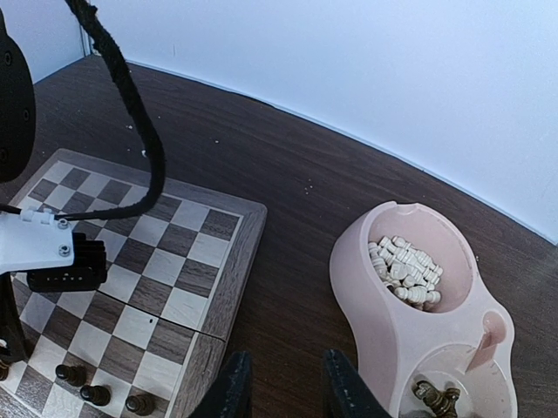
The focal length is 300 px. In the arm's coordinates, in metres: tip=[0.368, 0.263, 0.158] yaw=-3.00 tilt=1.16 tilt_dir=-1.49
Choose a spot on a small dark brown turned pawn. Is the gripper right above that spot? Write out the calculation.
Small dark brown turned pawn: pixel (142, 404)
Going straight down, the gripper lands at: (260, 400)
Gap right in the picture ≈ -0.083 m
Gap up in the picture ≈ -0.016 m
Picture right, in the arm's axes = (cos(yaw), sin(yaw)) = (cos(-3.00), sin(-3.00)) = (-0.990, -0.141)
Picture up, in the arm's axes = (-sin(yaw), cos(yaw)) = (0.141, -0.990)
Move = gap right · picture right + gap up · picture up = -0.083 · (-0.990, -0.141) + (-0.016) · (0.141, -0.990) = (0.080, 0.028) m
Goal = tip + move = (0.368, 0.263) + (0.080, 0.028) = (0.448, 0.291) m
Distance to move = √(0.080² + 0.028²) = 0.085 m
Lined up (within 0.02 m)? 0.085 ≥ 0.02, so no
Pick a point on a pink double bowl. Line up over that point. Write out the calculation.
Pink double bowl: pixel (456, 344)
Going straight down, the gripper lands at: (260, 400)
Gap right in the picture ≈ 0.159 m
Gap up in the picture ≈ 0.028 m
Picture right, in the arm's axes = (cos(yaw), sin(yaw)) = (cos(-3.00), sin(-3.00)) = (-0.990, -0.141)
Picture up, in the arm's axes = (-sin(yaw), cos(yaw)) = (0.141, -0.990)
Move = gap right · picture right + gap up · picture up = 0.159 · (-0.990, -0.141) + 0.028 · (0.141, -0.990) = (-0.153, -0.050) m
Goal = tip + move = (0.368, 0.263) + (-0.153, -0.050) = (0.215, 0.213) m
Distance to move = √((-0.153)² + (-0.050)²) = 0.161 m
Already lined up (within 0.02 m)? 0.161 ≥ 0.02, so no
